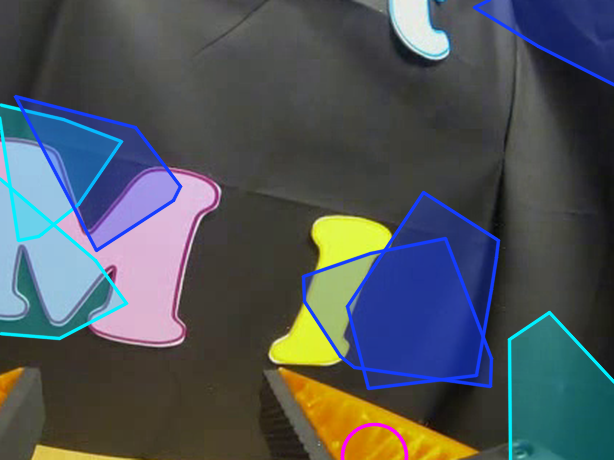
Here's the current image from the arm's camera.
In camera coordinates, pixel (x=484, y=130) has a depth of 0.89 m.
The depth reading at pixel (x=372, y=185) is 0.77 m.
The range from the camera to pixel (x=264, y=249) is 0.71 m.
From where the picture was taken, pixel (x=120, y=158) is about 0.59 m away.
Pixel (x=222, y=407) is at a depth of 0.77 m.
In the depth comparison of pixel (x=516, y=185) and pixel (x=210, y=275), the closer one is pixel (x=210, y=275).
